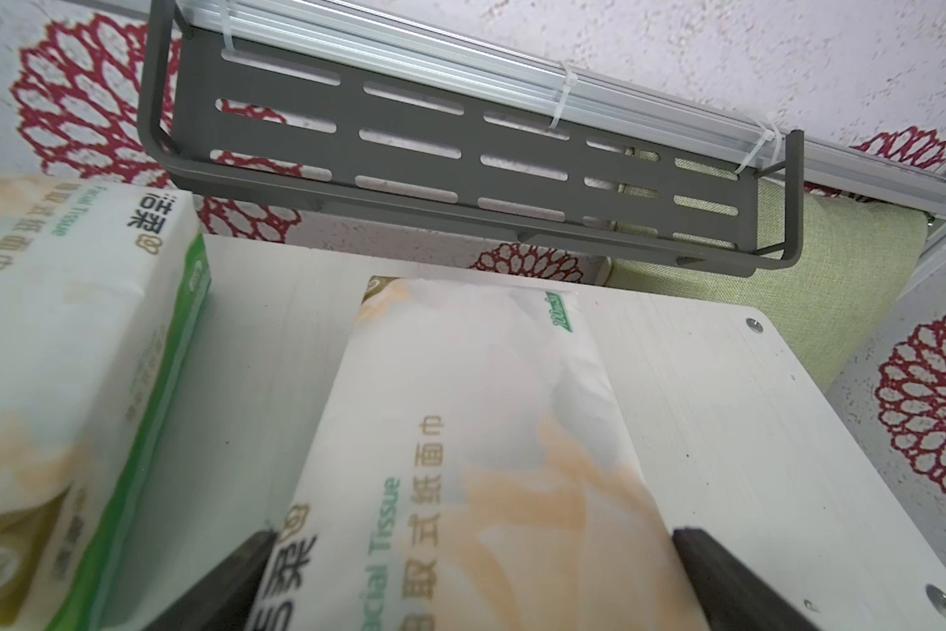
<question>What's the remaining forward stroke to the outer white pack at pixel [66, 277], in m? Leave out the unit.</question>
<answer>0.046</answer>
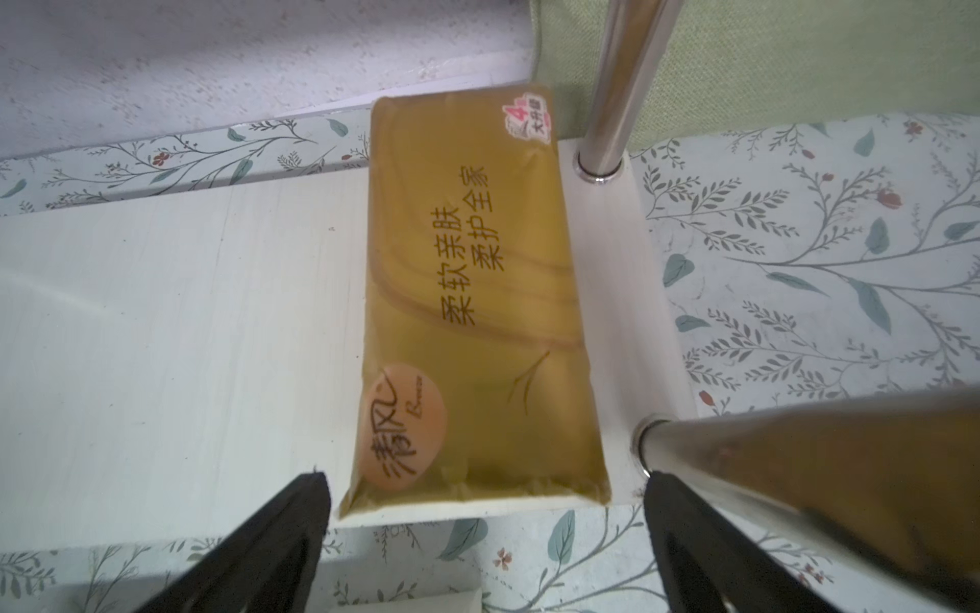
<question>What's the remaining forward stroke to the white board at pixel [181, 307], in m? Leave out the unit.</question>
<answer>0.122</answer>
